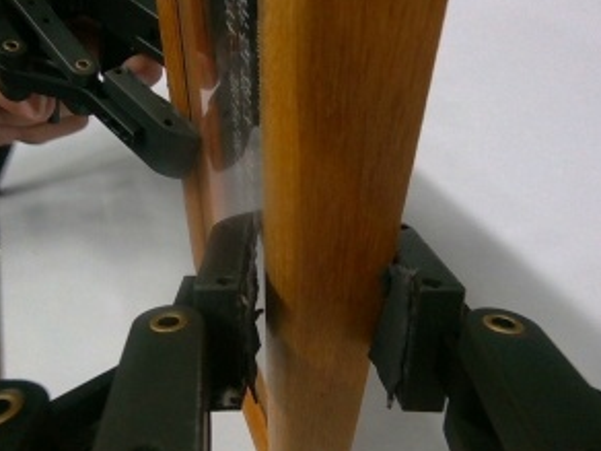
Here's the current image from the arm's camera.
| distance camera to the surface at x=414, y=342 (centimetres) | 7.5 |
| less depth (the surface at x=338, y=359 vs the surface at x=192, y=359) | surface at x=192, y=359 |
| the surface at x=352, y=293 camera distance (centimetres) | 8.4 |
